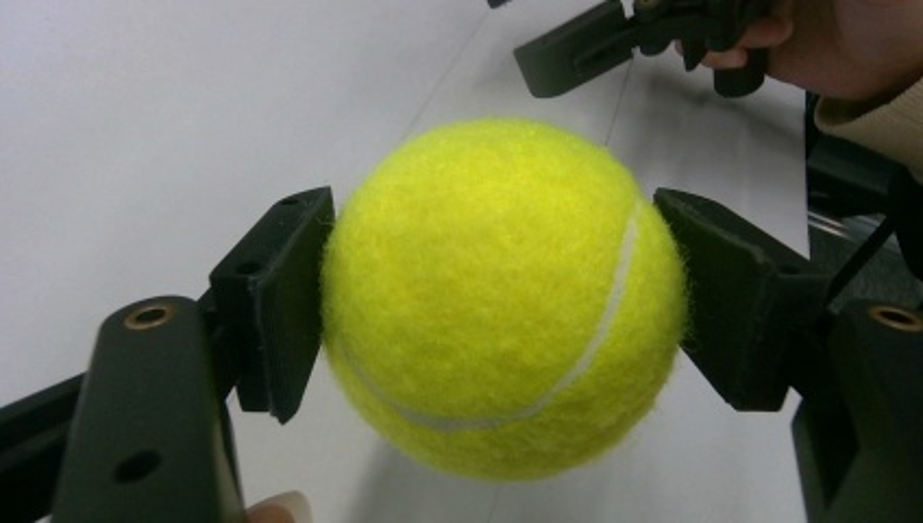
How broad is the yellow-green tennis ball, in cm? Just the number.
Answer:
6.7
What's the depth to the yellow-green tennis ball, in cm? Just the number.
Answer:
7.5
